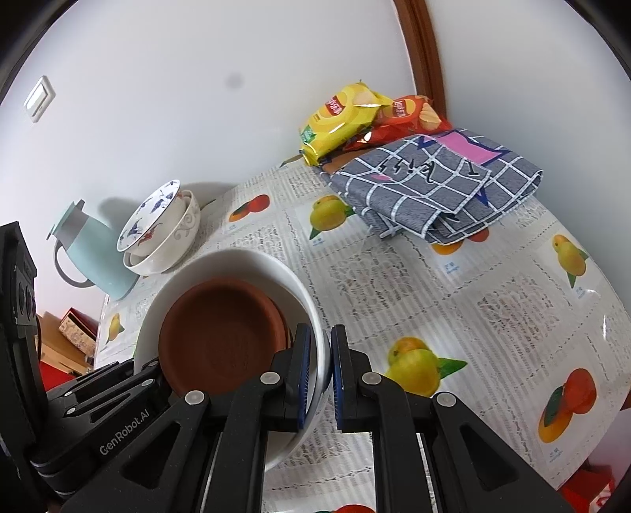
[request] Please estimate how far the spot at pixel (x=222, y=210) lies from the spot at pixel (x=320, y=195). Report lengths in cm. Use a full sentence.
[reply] The spot at pixel (x=320, y=195) lies at a distance from the spot at pixel (x=222, y=210) of about 21.2 centimeters.
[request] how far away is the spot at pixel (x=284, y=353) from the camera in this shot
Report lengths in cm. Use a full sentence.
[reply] Seen from the camera, the spot at pixel (x=284, y=353) lies at a depth of 9.2 centimeters.
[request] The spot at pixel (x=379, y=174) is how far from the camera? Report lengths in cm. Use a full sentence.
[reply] In this image, the depth of the spot at pixel (x=379, y=174) is roughly 30.0 centimeters.
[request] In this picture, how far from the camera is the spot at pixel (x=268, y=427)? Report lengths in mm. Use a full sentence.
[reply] The spot at pixel (x=268, y=427) has a depth from the camera of 63 millimeters.
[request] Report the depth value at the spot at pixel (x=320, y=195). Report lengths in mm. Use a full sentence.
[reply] The spot at pixel (x=320, y=195) has a depth from the camera of 369 millimeters.
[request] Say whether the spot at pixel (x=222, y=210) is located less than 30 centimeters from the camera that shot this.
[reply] nope
